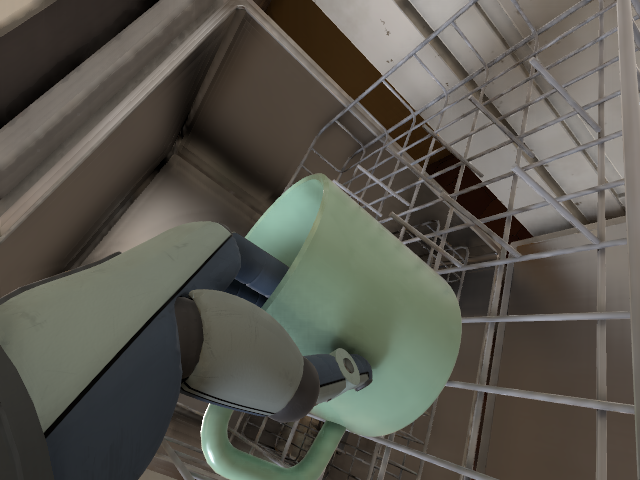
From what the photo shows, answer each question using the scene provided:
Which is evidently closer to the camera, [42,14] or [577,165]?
[42,14]

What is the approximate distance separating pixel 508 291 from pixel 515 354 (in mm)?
141

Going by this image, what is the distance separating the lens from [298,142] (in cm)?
70.9

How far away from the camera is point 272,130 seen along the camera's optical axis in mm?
709

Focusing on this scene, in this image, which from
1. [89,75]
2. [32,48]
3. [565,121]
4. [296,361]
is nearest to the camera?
[296,361]

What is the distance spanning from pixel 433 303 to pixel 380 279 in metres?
0.037

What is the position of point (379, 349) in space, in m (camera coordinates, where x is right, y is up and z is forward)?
(0.025, -0.047, 0.147)

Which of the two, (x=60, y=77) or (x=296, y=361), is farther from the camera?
(x=60, y=77)

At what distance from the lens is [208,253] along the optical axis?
98 millimetres

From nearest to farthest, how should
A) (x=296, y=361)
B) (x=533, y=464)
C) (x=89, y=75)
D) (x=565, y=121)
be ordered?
(x=296, y=361), (x=89, y=75), (x=533, y=464), (x=565, y=121)

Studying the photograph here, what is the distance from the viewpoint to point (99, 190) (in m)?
0.500

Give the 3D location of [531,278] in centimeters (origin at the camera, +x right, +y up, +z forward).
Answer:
(38.6, -7.0, 63.3)

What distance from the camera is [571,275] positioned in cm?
57.7

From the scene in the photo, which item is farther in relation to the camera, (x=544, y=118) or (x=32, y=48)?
(x=544, y=118)

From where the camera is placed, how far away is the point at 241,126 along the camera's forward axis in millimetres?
736

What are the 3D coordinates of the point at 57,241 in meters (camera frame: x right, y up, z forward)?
(-0.364, -0.002, 0.480)

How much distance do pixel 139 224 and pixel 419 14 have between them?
0.720 metres

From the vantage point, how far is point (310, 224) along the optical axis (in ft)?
0.736

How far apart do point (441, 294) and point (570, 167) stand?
56.7cm

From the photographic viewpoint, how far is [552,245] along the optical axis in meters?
0.638

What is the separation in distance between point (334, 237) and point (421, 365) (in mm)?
73

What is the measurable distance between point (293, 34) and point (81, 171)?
1.107 m

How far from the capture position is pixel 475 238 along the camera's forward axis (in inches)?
29.18
